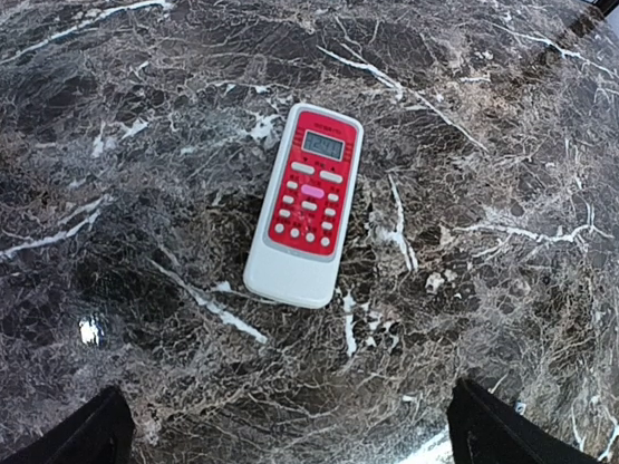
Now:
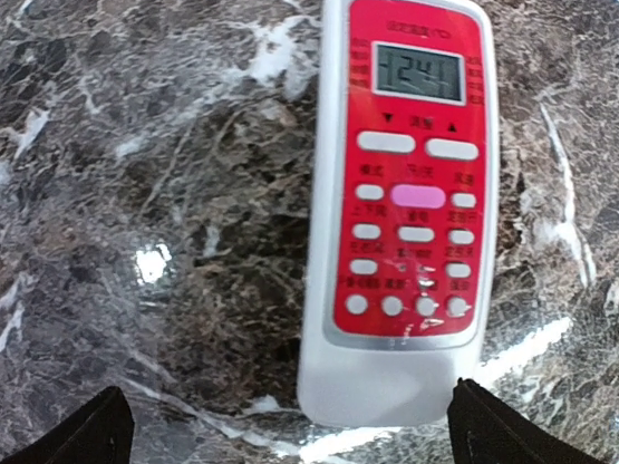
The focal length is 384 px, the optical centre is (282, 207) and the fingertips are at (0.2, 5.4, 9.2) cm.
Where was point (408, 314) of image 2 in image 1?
[301, 239]
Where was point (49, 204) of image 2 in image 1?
[137, 165]
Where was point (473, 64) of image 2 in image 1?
[349, 145]
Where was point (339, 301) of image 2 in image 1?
[272, 225]
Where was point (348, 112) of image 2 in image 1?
[289, 154]
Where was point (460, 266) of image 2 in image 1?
[327, 223]
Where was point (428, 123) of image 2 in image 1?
[322, 164]
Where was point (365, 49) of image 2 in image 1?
[302, 132]
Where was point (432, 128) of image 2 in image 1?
[323, 167]
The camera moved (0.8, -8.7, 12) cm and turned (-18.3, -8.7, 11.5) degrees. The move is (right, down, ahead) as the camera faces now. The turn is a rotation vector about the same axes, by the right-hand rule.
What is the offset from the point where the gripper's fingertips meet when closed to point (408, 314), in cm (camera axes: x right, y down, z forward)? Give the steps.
Same point in image 1: (301, 239)
Lens distortion: small
With the camera's turn undone = (301, 239) rotated by (18.3, 8.7, -11.5) degrees = (355, 104)
Shift in y = 104 - 314 = -210 px
Pixels from centre = 104 - 207 = -103 px
Depth = (focal length * move down - pixels from centre * move ahead) / shift = (384 * (-8.7) - (-103) * 12) / (-210) = (-3340.8 - (-1236)) / (-210) = -2104.8 / (-210) = 10.0 cm
Right of the camera: about 3.5 cm
Down from the camera: about 3.0 cm
Offset = (right, down, depth) - fingertips = (3.5, 3.0, 10.0) - (0.2, 5.4, 9.2) = (3.3, -2.4, 0.8) cm
Between the fingers? no
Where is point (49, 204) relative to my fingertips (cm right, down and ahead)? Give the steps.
Same point in image 1: (137, 165)
Lens distortion: significant, but it mostly cancels in the depth
With the camera's turn undone = (137, 165) rotated by (18.3, 8.7, -11.5) degrees = (174, 64)
Shift in y = 64 - 204 = -140 px
Pixels from centre = 64 - 207 = -143 px
Depth = (focal length * move down - pixels from centre * move ahead) / shift = (384 * (-8.7) - (-143) * 12) / (-140) = (-3340.8 - (-1716)) / (-140) = -1624.8 / (-140) = 11.6 cm
Right of the camera: about -8.1 cm
Down from the camera: about -0.1 cm
Offset = (right, down, depth) - fingertips = (-8.1, -0.1, 11.6) - (0.2, 5.4, 9.2) = (-8.3, -5.5, 2.4) cm
Between the fingers? no
